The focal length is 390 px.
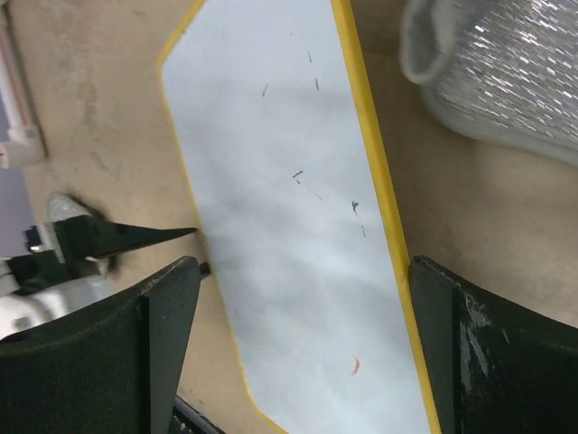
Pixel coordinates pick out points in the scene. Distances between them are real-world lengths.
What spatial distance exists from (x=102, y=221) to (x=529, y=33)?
23.9cm

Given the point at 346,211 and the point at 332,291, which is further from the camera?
the point at 332,291

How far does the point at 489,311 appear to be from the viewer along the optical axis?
87 millimetres

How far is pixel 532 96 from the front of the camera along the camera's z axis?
14.7 cm

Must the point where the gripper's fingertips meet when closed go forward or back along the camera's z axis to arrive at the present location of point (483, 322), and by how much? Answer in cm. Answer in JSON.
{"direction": "back", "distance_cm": 6.4}

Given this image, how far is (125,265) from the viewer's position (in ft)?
1.490

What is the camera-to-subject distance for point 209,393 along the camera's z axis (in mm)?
394

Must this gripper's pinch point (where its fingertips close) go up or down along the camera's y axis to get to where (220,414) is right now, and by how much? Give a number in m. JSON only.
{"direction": "down", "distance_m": 0.168}

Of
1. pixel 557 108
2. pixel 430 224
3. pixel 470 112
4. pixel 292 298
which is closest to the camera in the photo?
pixel 557 108

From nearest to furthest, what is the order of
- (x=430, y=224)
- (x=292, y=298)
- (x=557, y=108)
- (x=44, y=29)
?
(x=557, y=108)
(x=430, y=224)
(x=292, y=298)
(x=44, y=29)

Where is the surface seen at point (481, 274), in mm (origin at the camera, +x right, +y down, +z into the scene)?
(90, 27, 177)

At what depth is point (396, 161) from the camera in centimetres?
19.4

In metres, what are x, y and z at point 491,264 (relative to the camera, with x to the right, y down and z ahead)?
(0.092, 0.022, 0.173)

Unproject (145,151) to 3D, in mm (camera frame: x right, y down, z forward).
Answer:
(-129, -59, 360)

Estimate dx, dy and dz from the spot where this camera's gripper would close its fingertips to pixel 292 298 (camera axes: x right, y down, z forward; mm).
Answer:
(-3, 21, 86)

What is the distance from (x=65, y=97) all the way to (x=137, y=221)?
0.177 metres

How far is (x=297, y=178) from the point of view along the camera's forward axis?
197mm

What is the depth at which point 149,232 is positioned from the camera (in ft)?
0.929

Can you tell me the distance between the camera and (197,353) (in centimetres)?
39.0

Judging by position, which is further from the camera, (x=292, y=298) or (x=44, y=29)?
(x=44, y=29)

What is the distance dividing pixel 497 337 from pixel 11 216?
29.77 inches

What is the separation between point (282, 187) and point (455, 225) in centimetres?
8.9

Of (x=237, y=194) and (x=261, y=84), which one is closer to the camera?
(x=261, y=84)

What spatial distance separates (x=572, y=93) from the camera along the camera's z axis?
0.138m

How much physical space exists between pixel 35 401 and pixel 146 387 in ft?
0.139

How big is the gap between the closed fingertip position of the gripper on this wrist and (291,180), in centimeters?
7.2

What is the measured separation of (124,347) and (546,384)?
8.3 centimetres
